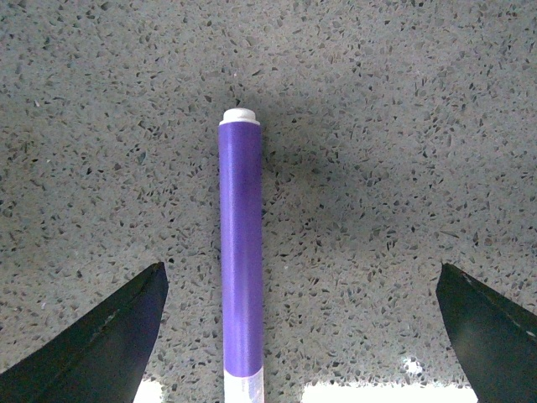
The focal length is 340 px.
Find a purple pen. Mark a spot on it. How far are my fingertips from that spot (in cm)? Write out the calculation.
Where the fingertips would meet: at (297, 276), depth ≈ 10.2 cm
Purple pen: at (239, 129), depth ≈ 12.0 cm
Ahead = object depth - fingertip depth = 12.0 - 10.2 = 1.8 cm
Right of the fingertips ≈ -1.9 cm
Down from the fingertips ≈ -4.9 cm
Total distance = √(ahead² + right² + down²) = √(1.8² + (-1.9)² + (-4.9)²) = 5.6 cm
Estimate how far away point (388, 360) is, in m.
0.139
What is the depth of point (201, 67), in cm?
13.3
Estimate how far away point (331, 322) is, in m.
0.138
